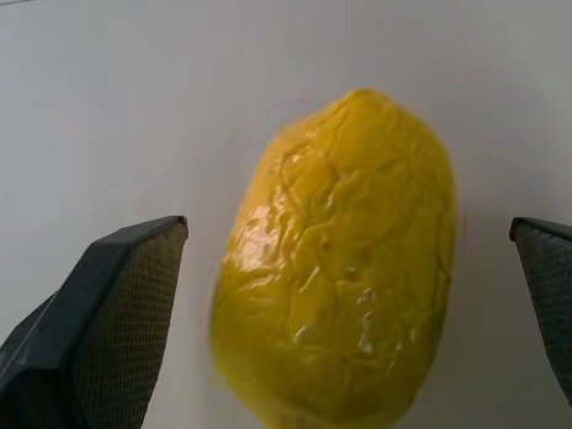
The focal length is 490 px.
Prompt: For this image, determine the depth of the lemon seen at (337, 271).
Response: The camera is 83 millimetres from the lemon seen at (337, 271).

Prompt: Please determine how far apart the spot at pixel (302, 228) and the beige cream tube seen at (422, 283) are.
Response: There isn't a beige cream tube in this view.

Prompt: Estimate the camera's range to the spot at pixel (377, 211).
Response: About 89 millimetres from the camera.

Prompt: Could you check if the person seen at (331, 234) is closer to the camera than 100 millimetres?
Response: I don't see any person in this image.

